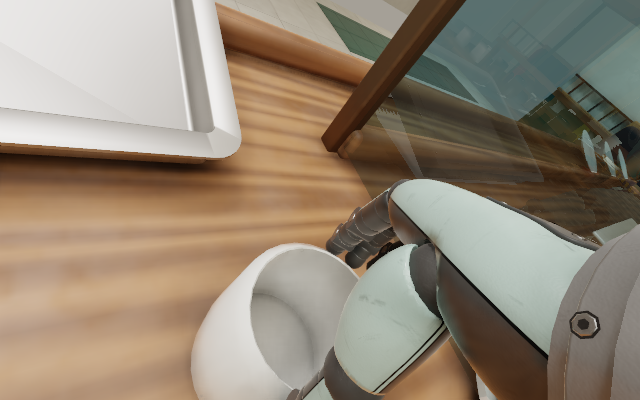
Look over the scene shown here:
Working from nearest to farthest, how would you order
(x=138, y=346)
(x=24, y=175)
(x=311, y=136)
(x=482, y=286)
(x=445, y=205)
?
(x=482, y=286)
(x=445, y=205)
(x=138, y=346)
(x=24, y=175)
(x=311, y=136)

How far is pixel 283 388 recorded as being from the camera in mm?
137

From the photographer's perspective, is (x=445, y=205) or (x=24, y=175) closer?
(x=445, y=205)

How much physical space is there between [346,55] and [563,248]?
0.575 metres

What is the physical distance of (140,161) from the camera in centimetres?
27.0

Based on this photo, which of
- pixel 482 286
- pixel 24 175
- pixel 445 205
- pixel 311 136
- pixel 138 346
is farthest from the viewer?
pixel 311 136

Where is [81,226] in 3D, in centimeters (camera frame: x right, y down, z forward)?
(-16.9, 1.9, 21.6)

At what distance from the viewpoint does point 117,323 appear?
0.194 metres

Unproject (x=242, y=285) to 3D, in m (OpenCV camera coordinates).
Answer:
(-0.040, 0.045, 0.159)

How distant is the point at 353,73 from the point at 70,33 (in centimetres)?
42.7

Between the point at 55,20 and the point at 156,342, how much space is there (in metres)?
0.292

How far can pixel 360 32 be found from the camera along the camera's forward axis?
4646mm

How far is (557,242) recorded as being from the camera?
6.6 cm

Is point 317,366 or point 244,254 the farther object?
point 244,254

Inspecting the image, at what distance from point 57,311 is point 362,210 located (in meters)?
0.191

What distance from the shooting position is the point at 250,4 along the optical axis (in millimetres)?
3121

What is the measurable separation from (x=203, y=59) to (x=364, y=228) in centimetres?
23.8

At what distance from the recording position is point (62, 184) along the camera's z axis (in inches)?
8.88

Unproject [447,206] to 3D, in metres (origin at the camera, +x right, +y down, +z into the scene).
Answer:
(0.039, 0.002, 0.092)

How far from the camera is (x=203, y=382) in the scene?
0.174 m

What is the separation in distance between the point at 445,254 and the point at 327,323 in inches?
7.15

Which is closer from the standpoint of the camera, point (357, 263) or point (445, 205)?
point (445, 205)

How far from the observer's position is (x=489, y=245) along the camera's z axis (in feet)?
0.228
